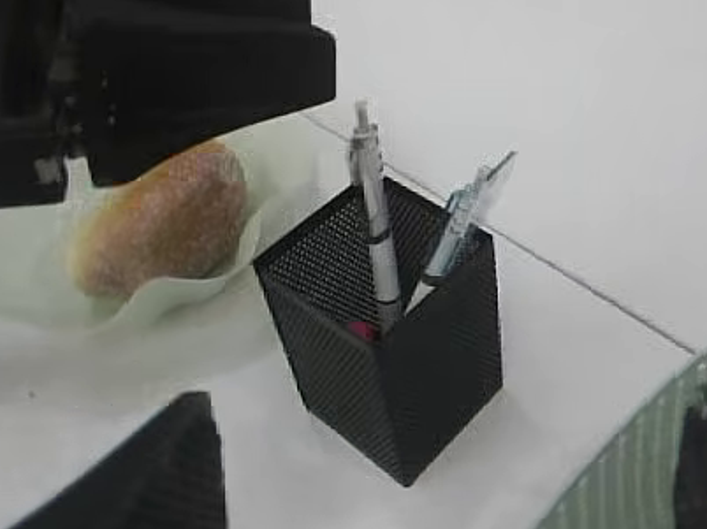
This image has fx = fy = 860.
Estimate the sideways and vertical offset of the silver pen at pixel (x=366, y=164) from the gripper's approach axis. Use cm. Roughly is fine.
left: 3; down: 5
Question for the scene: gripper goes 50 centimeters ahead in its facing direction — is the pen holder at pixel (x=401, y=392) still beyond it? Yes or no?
no
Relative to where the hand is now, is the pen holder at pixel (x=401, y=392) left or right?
left
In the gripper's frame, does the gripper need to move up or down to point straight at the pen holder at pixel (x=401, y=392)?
down
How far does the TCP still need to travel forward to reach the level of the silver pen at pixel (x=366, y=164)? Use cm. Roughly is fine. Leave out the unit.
25
